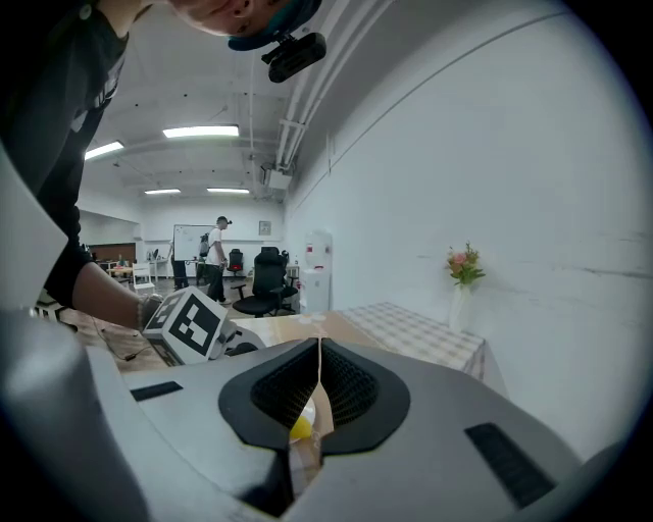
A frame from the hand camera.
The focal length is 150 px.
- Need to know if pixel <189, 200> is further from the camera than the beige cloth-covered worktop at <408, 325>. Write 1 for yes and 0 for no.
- 1
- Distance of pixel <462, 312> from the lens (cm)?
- 49.2 centimeters
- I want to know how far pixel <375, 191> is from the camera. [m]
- 1.076 meters
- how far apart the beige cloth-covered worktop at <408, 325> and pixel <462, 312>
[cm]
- 24.2 centimeters
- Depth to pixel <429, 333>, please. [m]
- 0.526 meters
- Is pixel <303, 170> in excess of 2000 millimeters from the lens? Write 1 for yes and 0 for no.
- 1
